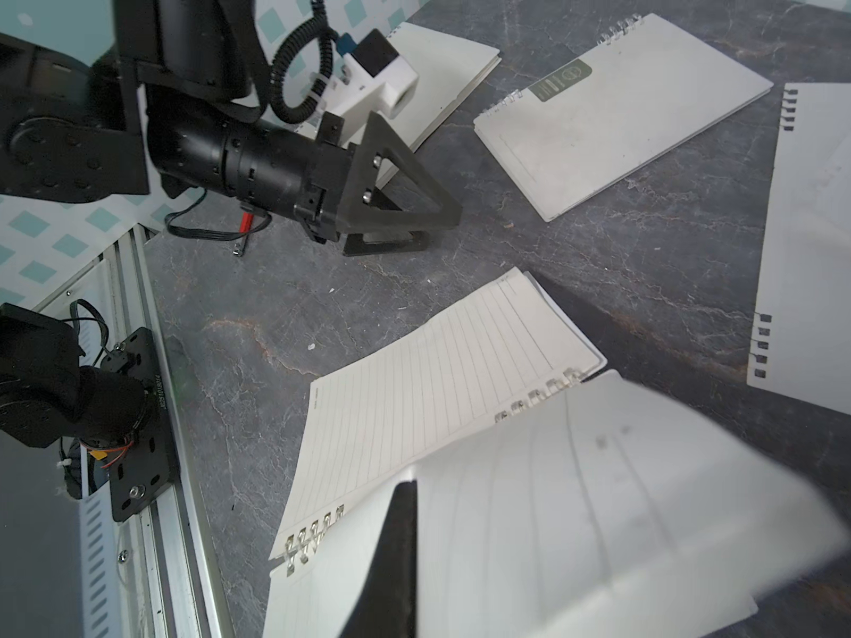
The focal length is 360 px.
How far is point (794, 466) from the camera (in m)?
0.211
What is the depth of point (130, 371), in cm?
42.1
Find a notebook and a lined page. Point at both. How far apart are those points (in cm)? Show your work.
Notebook: at (568, 134), depth ≈ 36.1 cm
Lined page: at (430, 388), depth ≈ 29.7 cm
Gap across the image ≈ 26.7 cm
Depth gap = 36.1 - 29.7 = 6.4 cm
Total distance = √(gap across the image² + depth gap²) = √(26.7² + 6.4²) = 27.5 cm
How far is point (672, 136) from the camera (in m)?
0.326
